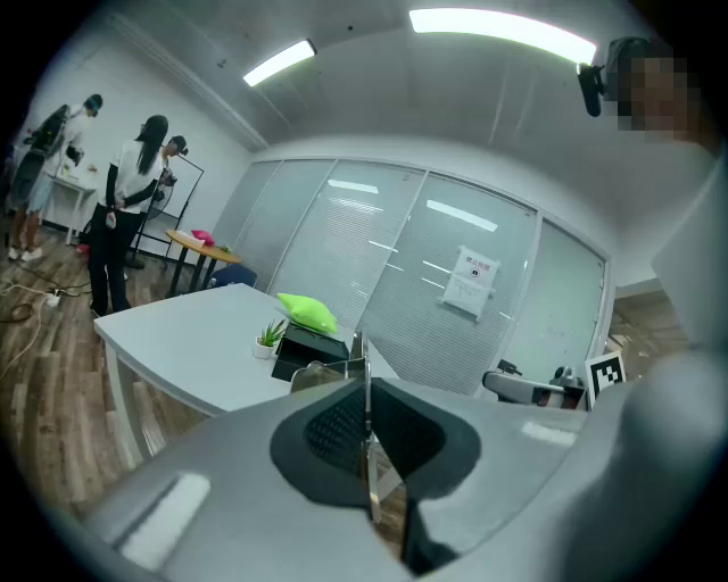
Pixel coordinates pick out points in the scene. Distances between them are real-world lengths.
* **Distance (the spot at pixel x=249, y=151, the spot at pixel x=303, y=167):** 1.66 meters
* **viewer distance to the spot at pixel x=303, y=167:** 1.82 meters
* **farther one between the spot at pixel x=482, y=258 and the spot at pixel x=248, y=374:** the spot at pixel x=482, y=258
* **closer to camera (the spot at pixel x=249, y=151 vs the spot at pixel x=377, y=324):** the spot at pixel x=377, y=324
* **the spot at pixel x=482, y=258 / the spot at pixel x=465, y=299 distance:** 0.34 meters
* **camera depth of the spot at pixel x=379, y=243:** 1.38 meters
